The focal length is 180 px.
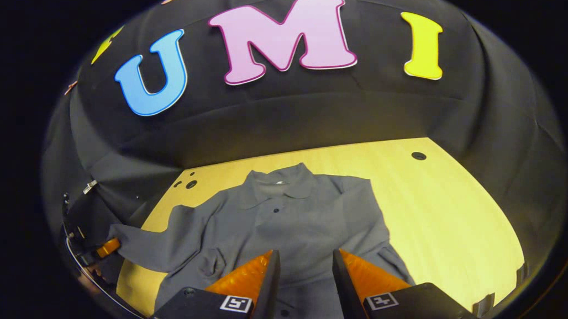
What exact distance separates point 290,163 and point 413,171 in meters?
0.399

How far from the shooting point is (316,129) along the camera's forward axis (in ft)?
1.880

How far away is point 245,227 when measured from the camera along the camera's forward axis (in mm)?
386

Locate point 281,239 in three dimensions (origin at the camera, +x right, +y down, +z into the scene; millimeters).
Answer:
(-8, 184, 326)

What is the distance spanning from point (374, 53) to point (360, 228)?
50.3 centimetres

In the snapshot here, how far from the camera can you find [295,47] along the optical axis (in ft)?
1.206

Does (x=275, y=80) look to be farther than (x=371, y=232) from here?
Yes

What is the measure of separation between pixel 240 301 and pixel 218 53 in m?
0.535

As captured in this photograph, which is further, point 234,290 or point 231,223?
point 231,223

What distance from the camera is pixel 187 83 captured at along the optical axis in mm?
424

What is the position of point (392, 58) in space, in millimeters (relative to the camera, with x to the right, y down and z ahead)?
(292, -345, 356)

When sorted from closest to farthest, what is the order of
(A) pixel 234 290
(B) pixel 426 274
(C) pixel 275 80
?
(A) pixel 234 290, (B) pixel 426 274, (C) pixel 275 80

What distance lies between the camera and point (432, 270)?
0.164 m

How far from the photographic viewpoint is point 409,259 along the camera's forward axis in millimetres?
207

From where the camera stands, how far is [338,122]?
21.64 inches

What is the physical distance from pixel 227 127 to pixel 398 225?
57.4cm

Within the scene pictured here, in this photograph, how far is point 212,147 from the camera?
634mm

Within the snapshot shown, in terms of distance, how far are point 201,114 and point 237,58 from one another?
233mm

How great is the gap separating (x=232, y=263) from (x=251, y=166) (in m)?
0.409

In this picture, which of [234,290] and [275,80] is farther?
[275,80]

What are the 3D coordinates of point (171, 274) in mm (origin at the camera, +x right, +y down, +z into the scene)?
(-275, 285, 263)

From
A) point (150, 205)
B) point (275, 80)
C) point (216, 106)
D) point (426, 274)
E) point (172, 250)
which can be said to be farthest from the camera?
point (150, 205)

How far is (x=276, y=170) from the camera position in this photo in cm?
55.5
